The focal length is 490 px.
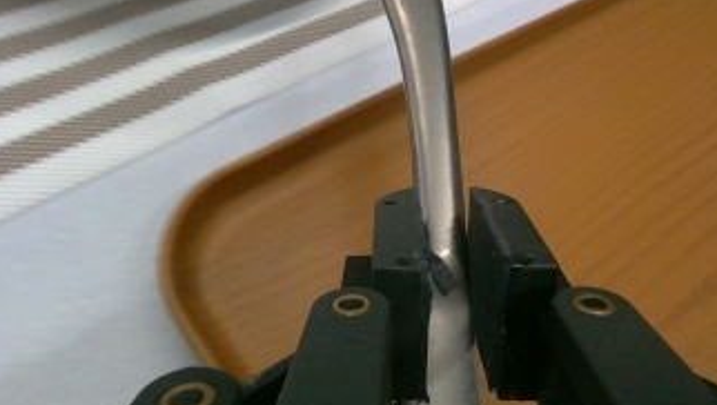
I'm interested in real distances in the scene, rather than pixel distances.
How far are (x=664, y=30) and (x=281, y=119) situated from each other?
205 mm

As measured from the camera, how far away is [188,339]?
0.126 metres

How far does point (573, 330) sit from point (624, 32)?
227 millimetres

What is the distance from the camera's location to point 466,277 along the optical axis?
97 mm

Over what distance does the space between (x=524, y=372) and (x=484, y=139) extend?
0.408 ft

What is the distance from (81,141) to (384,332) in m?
0.144

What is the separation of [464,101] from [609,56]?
0.086 metres

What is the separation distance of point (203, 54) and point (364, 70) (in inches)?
2.47

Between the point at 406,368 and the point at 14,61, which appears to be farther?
the point at 14,61

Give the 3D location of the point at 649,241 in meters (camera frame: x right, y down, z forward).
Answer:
(0.109, 0.015, 0.172)

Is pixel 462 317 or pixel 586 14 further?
pixel 586 14

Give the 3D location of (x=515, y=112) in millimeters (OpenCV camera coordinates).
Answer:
(65, -37, 197)

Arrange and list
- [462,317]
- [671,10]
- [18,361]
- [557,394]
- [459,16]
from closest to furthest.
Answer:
[557,394] < [462,317] < [18,361] < [459,16] < [671,10]

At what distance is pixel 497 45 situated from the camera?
7.93 inches

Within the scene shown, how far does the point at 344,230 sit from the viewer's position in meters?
0.158

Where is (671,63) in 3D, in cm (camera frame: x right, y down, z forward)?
(15.5, -6.9, 22.9)

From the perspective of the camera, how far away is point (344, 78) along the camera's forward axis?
199 millimetres

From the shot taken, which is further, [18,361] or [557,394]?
[18,361]

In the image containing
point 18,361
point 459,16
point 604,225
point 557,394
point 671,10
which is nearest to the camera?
point 557,394

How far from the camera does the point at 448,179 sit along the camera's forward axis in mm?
102

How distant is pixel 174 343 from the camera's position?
137 mm

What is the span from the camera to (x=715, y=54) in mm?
239

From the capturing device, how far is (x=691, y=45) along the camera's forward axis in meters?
0.239
